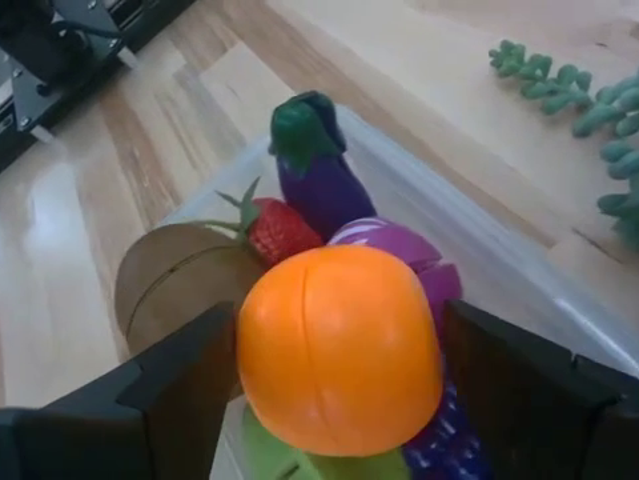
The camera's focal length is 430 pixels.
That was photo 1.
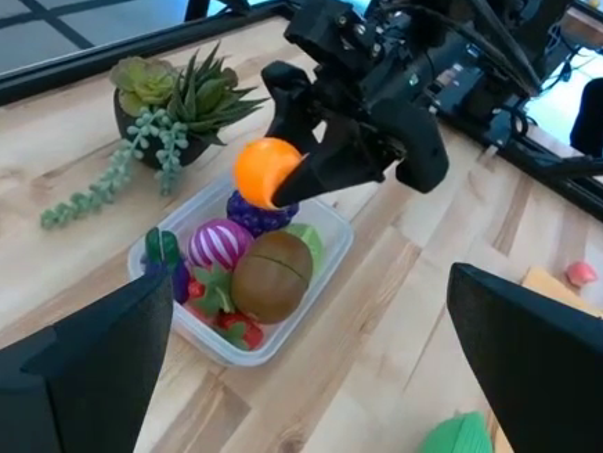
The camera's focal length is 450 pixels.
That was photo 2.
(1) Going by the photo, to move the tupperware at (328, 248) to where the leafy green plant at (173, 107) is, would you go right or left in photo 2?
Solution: Left
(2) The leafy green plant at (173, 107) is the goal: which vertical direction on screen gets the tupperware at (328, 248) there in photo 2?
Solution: Up
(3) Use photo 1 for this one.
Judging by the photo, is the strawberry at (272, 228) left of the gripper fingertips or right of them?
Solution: Left
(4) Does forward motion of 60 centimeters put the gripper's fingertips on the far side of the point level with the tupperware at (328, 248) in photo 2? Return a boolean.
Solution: True
